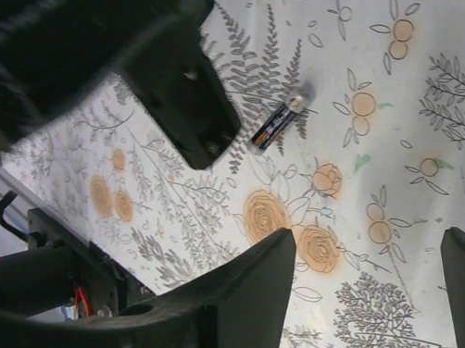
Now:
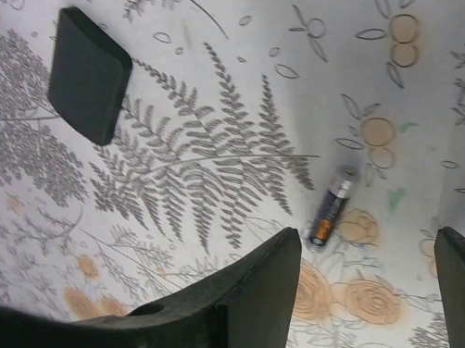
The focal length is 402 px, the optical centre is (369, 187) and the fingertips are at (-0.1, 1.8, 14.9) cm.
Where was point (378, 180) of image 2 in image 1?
[352, 143]
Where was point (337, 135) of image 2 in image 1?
[335, 99]
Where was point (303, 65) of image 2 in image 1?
[328, 39]
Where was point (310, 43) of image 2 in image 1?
[338, 23]
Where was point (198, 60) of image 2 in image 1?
[259, 15]
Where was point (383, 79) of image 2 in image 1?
[379, 64]
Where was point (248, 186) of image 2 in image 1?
[260, 123]
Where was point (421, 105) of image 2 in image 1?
[399, 92]
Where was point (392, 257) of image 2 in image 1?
[344, 213]
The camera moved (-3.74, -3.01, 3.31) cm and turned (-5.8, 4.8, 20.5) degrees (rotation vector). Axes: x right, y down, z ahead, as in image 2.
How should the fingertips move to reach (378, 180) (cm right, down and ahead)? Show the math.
Match in image 1: (352, 143)
Lens distortion: small
Corrected for the turn = (352, 143) rotated by (5.8, -4.8, -20.5) degrees = (296, 117)
Disparity in x = 296 - 378 = -82 px
Pixels from centre = 296 - 369 = -73 px
Depth = (focal length · move right - pixels from centre · move ahead) / disparity = (402 · (-3.74) - (-73) · 3.31) / (-82) = (-1503.48 - (-241.63)) / (-82) = -1261.85 / (-82) = 15.4 cm
Right of the camera = (x - centre x) · depth / focal length = (378 - 369) · 15.4 / 402 = 0.3 cm
Down from the camera = (y - centre y) · depth / focal length = (180 - 187) · 15.4 / 402 = -0.3 cm
Offset = (right, down, depth) - fingertips = (0.3, -0.3, 15.4) - (-0.1, 1.8, 14.9) = (0.4, -2.1, 0.5) cm
Is that point where the fingertips would close? no
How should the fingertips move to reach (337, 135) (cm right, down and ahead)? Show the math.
Match in image 1: (335, 99)
Lens distortion: small
Corrected for the turn = (335, 99) rotated by (5.8, -4.8, -20.5) degrees = (263, 79)
Disparity in x = 263 - 337 = -74 px
Pixels from centre = 263 - 369 = -106 px
Depth = (focal length · move right - pixels from centre · move ahead) / disparity = (402 · (-3.74) - (-106) · 3.31) / (-74) = (-1503.48 - (-350.86)) / (-74) = -1152.62 / (-74) = 15.6 cm
Right of the camera = (x - centre x) · depth / focal length = (337 - 369) · 15.6 / 402 = -1.2 cm
Down from the camera = (y - centre y) · depth / focal length = (135 - 187) · 15.6 / 402 = -2.0 cm
Offset = (right, down, depth) - fingertips = (-1.2, -2.0, 15.6) - (-0.1, 1.8, 14.9) = (-1.1, -3.8, 0.7) cm
Is that point where the fingertips would close? no
